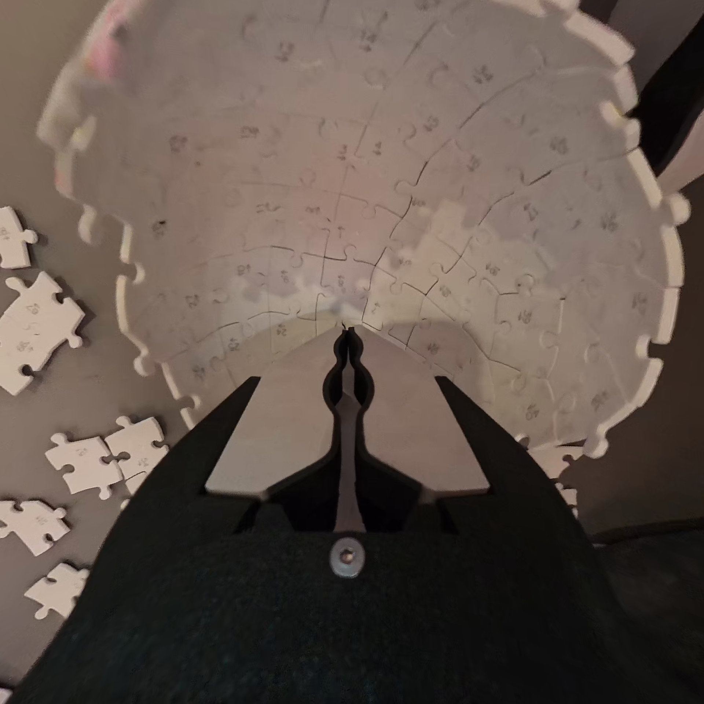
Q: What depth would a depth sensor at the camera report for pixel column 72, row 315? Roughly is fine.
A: 14 cm
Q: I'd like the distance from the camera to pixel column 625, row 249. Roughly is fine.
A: 6 cm
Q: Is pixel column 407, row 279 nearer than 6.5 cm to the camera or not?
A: No
